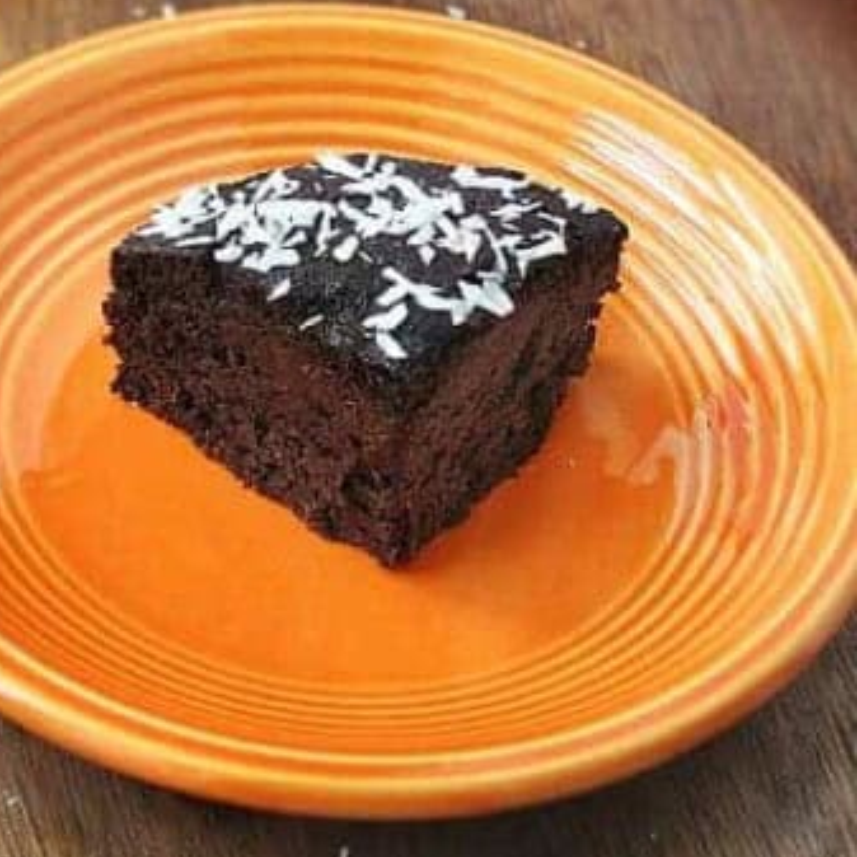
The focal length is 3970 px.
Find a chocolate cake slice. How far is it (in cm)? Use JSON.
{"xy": [364, 331], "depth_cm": 64.1}
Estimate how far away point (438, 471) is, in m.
0.651
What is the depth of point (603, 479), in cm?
66.8
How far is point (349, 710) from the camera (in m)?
0.621
